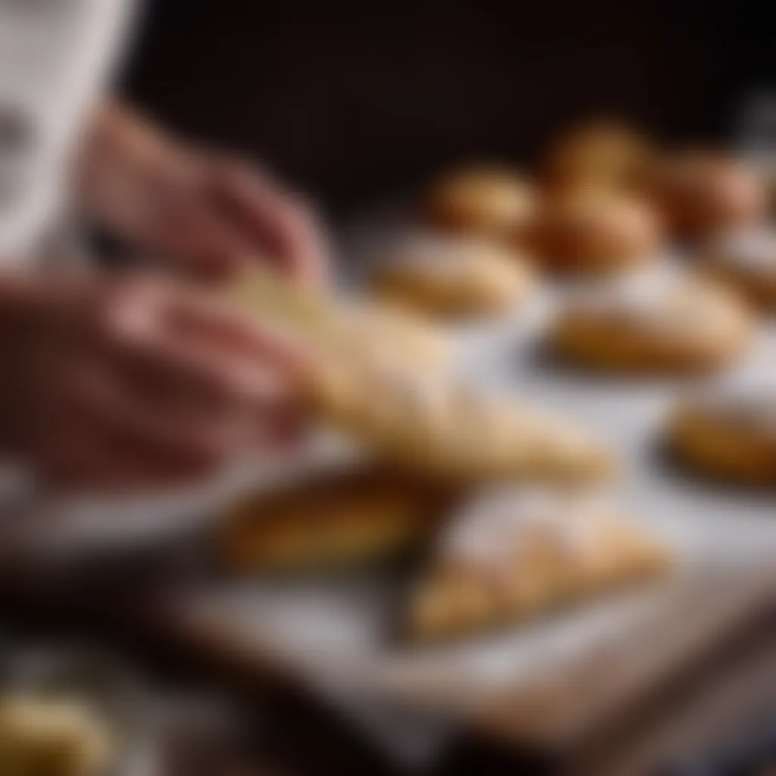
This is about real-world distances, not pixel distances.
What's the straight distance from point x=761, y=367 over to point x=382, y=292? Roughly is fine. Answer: 0.20 meters
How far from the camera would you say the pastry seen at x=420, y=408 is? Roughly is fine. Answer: 1.01 meters
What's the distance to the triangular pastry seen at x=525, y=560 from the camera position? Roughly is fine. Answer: 0.95 meters
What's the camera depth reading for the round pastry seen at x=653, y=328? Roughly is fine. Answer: 1.20 meters
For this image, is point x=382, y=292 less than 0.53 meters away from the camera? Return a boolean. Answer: false
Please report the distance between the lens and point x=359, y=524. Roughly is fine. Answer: 0.97 meters
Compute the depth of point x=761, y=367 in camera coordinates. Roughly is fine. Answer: 1.22 meters
